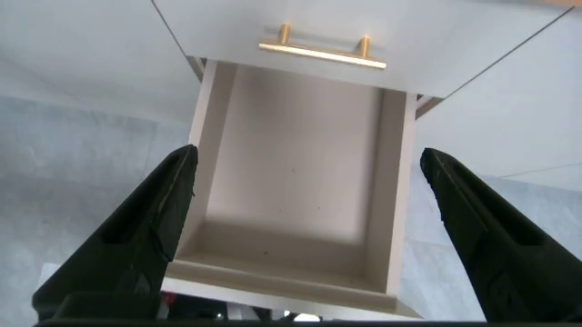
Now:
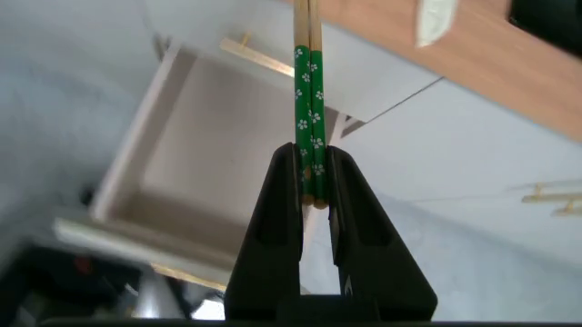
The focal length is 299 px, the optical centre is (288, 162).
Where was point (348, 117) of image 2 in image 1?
[419, 96]
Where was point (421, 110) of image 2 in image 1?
[527, 66]
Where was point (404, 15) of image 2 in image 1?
out of view
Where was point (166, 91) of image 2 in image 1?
[212, 112]
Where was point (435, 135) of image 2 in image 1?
[546, 94]
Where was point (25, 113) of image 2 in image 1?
[96, 158]
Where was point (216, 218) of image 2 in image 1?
[289, 234]
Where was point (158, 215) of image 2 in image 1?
[229, 241]
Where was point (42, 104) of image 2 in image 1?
[108, 147]
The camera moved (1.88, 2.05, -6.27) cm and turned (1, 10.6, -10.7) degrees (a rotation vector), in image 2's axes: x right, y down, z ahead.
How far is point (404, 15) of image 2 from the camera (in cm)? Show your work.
In image 1: out of view, so can't triangulate
Estimated depth ≈ 32.7 cm
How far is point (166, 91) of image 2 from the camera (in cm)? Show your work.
In image 1: (212, 112)
Lens distortion: small
With the camera's turn undone = (212, 112) rotated by (-1, -10.6, 10.7) degrees = (161, 95)
Shift in x = 161 - 166 = -5 px, too small to triangulate
Estimated depth ≈ 53.6 cm
